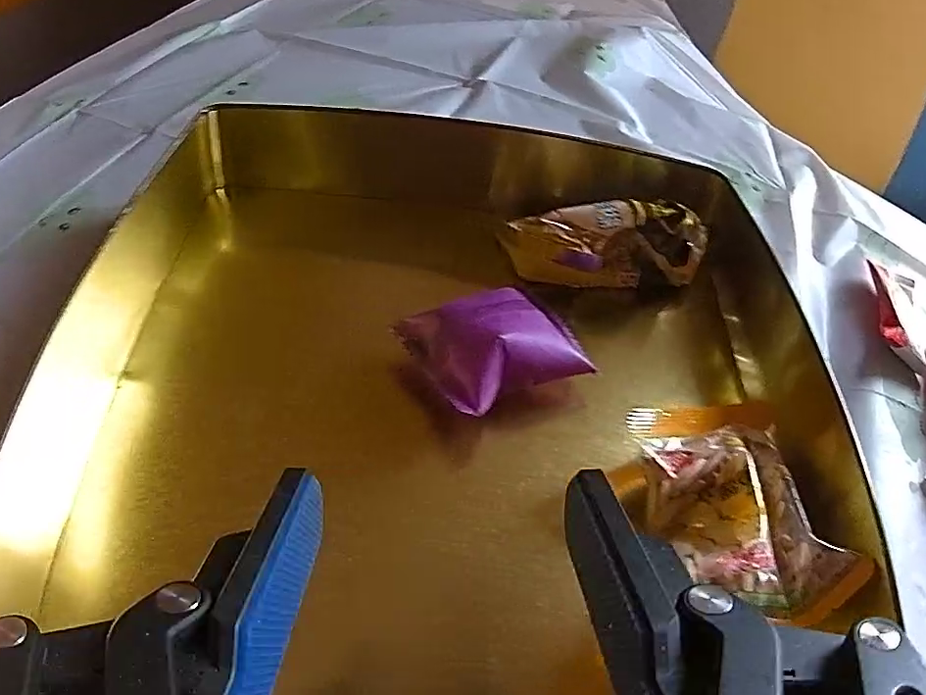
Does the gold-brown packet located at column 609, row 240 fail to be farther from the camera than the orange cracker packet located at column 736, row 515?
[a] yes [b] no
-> b
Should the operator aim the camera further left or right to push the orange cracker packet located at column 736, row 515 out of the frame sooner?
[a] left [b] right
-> a
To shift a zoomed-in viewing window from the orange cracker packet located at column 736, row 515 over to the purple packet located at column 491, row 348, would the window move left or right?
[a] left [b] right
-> a
